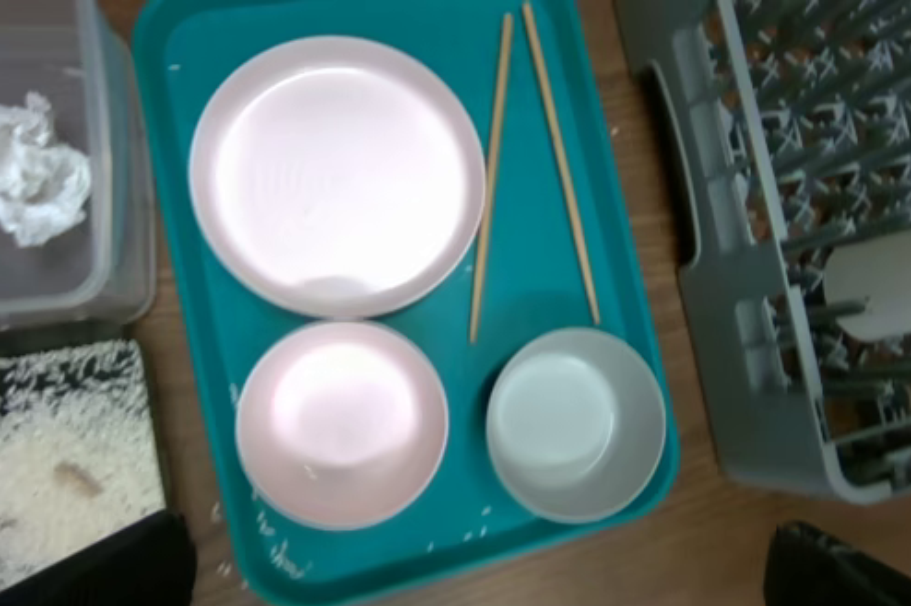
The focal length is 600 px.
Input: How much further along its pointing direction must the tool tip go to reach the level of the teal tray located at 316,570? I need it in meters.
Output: about 0.204 m
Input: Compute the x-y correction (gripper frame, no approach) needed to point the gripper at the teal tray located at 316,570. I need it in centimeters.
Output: left by 10.7 cm / down by 23.1 cm
